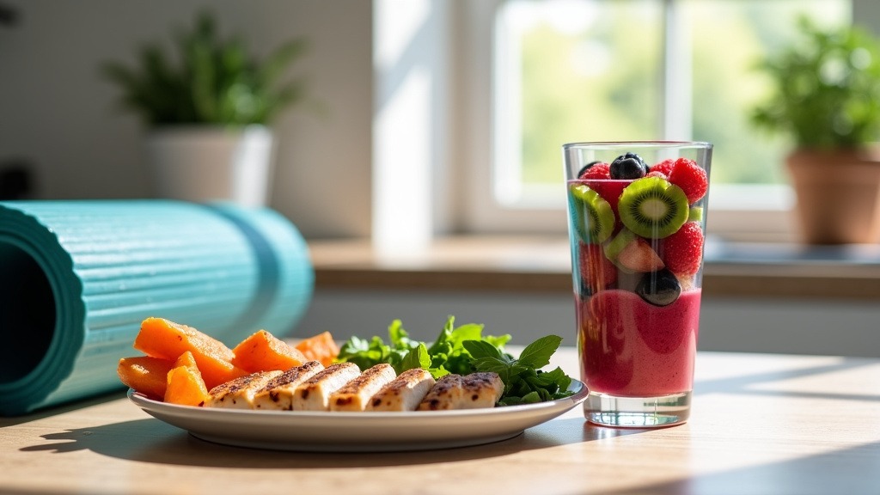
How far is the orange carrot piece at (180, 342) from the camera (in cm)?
102.0
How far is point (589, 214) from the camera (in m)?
1.003
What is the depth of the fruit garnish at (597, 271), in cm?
101.1
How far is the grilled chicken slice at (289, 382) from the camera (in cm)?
94.5
